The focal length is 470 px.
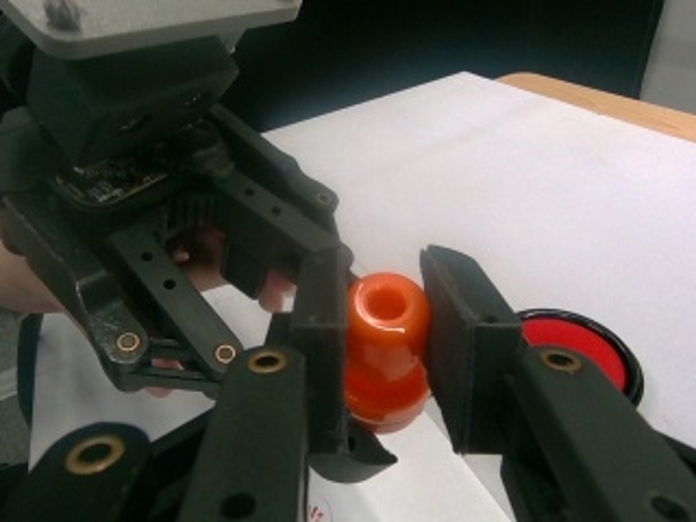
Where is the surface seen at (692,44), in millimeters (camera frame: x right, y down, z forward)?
(1032, -648, 1414)

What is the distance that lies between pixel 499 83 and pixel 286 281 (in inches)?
18.78

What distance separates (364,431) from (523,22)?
41.40 inches

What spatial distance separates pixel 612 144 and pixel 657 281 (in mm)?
178

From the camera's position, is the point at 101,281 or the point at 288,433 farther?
the point at 101,281

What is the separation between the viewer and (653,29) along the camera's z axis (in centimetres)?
138.6

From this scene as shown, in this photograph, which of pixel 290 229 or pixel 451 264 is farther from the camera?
pixel 290 229

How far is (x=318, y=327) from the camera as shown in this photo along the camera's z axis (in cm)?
6.9

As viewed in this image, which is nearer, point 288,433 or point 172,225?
point 288,433

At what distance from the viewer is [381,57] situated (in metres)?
0.729

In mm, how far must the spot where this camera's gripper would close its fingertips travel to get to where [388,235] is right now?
220

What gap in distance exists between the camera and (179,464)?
2.46 inches

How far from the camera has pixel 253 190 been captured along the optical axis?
0.476 feet

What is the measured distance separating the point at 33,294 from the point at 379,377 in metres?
0.142

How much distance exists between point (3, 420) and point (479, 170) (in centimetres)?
121.1

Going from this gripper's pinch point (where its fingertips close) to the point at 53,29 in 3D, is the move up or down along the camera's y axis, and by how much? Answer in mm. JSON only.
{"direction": "up", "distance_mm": 47}

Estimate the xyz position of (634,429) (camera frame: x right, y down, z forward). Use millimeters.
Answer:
(32, 19, 53)

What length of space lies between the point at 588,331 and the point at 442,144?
0.825ft

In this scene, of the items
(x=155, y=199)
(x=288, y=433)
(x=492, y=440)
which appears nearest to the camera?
(x=288, y=433)

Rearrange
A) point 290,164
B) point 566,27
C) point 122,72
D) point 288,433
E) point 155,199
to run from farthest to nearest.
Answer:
1. point 566,27
2. point 290,164
3. point 155,199
4. point 122,72
5. point 288,433

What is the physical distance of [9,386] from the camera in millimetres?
1146

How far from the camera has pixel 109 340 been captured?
4.22 inches

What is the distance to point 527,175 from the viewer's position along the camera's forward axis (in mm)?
373

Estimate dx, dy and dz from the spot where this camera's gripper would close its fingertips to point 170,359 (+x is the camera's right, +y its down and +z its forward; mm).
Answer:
(-51, 18, 3)

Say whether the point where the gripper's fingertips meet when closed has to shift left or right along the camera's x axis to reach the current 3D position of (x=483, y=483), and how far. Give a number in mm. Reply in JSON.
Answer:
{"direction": "right", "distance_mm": 47}

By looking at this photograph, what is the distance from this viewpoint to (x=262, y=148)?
0.507ft

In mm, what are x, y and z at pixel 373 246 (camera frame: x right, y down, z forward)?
(17, -10, 323)
